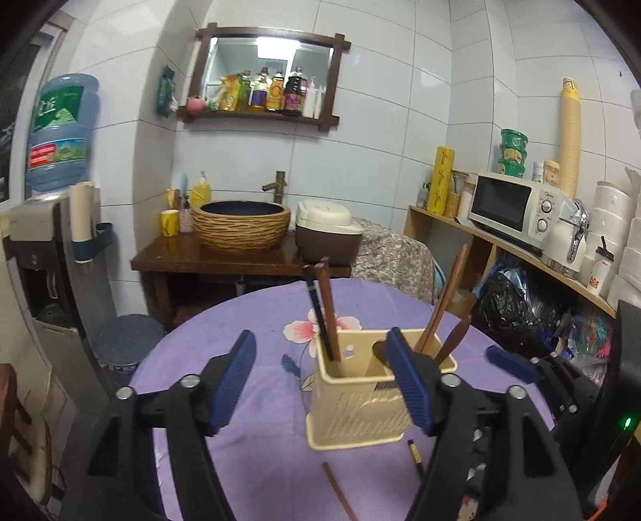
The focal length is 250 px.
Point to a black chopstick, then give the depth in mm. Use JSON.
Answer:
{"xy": [415, 456], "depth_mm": 242}

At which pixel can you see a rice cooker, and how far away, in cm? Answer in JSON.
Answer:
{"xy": [327, 236], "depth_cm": 76.7}

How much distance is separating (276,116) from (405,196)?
2.711 feet

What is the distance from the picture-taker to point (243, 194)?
1112 mm

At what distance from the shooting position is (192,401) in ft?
0.212

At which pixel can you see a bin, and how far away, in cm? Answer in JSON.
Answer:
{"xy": [127, 340], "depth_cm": 64.0}

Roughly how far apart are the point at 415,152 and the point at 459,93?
0.528 metres

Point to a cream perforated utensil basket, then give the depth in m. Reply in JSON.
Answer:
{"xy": [356, 412], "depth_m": 0.218}

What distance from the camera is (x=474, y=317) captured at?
0.802m

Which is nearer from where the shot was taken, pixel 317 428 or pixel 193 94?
pixel 317 428

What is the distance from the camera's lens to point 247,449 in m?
0.236

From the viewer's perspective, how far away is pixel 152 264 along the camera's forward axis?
2.252 feet

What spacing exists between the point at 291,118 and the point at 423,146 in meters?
0.770

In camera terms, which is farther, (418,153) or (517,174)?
(418,153)

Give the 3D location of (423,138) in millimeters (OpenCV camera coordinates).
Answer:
(588, -757, 1188)

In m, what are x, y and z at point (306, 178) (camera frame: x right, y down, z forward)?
(-0.074, -0.447, 1.157)

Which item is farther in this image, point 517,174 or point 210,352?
point 517,174

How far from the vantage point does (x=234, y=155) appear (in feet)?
3.362

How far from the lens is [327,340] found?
23.0 centimetres

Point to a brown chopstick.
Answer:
(338, 493)

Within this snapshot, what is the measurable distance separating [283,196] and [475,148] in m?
1.054

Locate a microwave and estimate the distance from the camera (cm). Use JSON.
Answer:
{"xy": [510, 212], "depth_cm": 76.2}

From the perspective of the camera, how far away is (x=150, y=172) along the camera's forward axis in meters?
0.739
